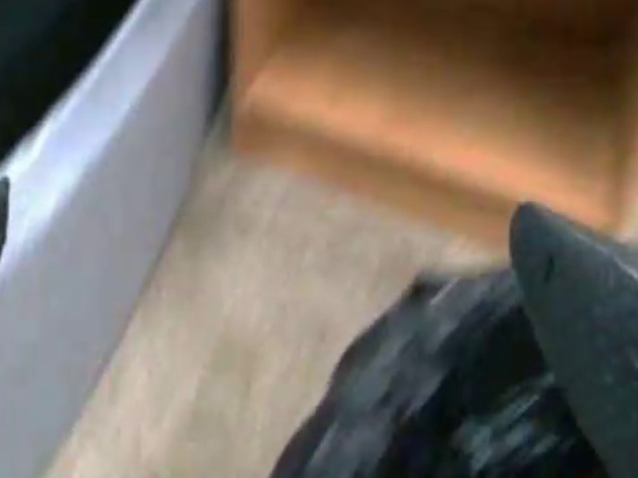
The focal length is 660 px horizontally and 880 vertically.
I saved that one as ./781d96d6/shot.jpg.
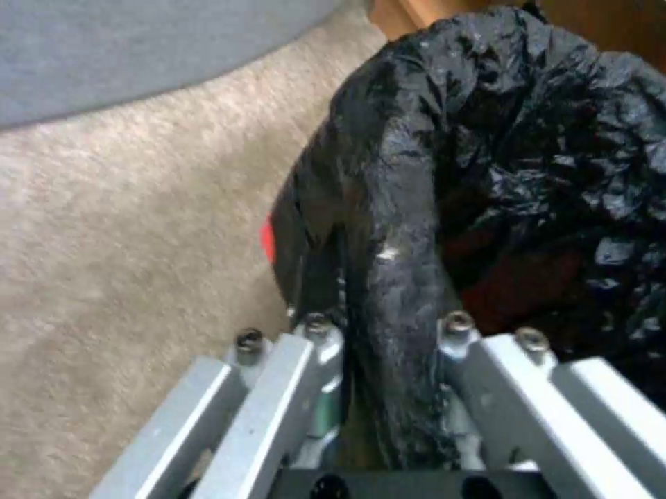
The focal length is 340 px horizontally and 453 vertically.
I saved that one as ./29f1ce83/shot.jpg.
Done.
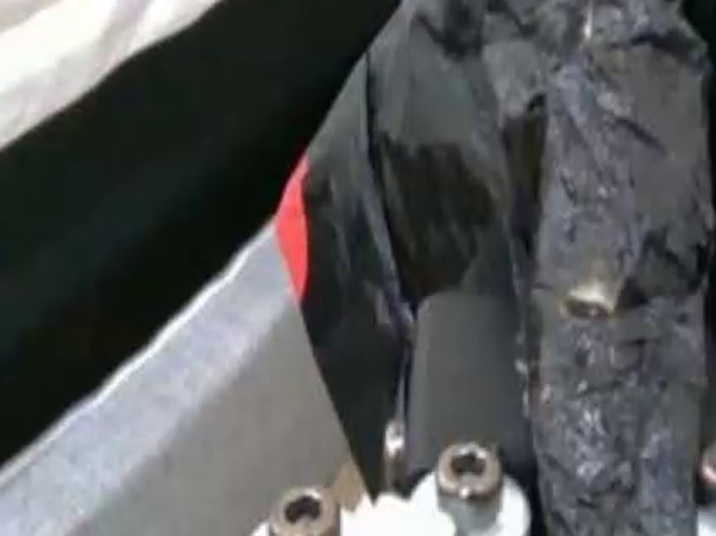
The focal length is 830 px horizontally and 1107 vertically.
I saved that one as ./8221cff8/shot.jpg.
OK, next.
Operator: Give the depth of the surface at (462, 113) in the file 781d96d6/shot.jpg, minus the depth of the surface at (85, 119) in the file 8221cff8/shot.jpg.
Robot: 311 millimeters
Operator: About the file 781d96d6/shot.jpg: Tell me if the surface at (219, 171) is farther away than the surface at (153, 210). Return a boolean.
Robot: true
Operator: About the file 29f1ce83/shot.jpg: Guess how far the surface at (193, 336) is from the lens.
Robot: about 296 millimeters
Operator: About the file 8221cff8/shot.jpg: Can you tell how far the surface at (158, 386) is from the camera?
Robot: about 485 millimeters
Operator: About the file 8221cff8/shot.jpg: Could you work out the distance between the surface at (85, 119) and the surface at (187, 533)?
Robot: about 192 millimeters
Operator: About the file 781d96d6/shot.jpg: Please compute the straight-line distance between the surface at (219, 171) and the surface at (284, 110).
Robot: about 90 millimeters
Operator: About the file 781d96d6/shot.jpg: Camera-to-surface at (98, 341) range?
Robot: about 539 millimeters
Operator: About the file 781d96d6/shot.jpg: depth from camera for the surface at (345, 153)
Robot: about 720 millimeters
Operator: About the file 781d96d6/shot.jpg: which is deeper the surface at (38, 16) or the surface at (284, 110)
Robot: the surface at (284, 110)
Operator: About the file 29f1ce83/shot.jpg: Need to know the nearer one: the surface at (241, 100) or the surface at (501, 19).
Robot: the surface at (501, 19)
